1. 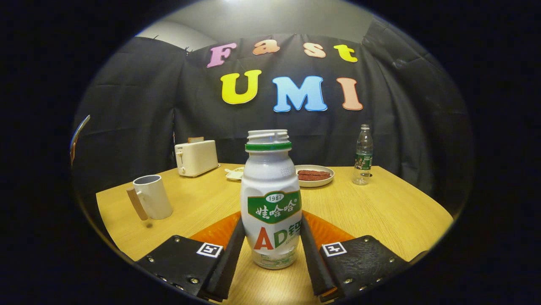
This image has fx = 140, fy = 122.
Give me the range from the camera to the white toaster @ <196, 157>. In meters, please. 0.570 meters.
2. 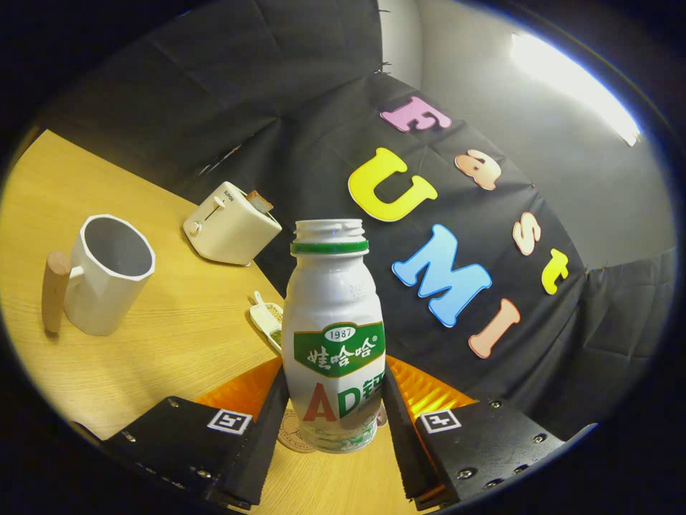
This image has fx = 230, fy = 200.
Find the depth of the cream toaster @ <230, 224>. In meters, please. 0.515 meters.
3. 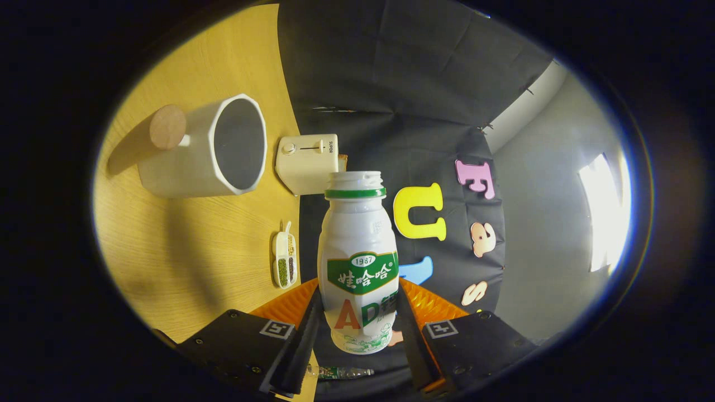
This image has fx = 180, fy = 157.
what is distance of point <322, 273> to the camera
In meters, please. 0.109 meters.
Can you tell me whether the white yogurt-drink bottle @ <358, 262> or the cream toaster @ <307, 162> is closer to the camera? The white yogurt-drink bottle.
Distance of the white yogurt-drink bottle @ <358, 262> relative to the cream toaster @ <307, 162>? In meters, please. 0.477 meters.
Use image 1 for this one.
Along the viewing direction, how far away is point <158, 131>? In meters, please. 0.944 meters.
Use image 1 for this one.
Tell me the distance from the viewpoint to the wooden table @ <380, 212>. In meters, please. 0.232 meters.
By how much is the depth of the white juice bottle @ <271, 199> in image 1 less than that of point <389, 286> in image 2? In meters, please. 0.748 meters.
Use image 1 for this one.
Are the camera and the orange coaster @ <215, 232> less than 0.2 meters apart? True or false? True.
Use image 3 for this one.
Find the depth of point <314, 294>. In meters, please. 0.114 meters.
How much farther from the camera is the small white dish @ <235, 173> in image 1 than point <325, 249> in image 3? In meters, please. 0.457 meters.
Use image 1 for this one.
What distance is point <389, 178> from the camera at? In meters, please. 0.416 meters.
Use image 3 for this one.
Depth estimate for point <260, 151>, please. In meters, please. 0.182 meters.
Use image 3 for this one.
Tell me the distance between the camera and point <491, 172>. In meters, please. 1.234 meters.
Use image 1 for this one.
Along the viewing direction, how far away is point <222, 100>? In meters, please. 0.949 meters.
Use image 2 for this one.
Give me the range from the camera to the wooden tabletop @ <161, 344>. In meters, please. 0.213 meters.
